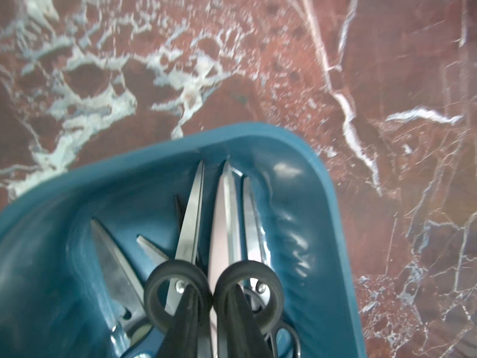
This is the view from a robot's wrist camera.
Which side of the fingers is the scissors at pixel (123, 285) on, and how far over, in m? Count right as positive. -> -0.059
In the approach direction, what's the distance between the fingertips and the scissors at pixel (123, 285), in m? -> 0.027
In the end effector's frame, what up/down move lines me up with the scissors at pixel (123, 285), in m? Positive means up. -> -0.033
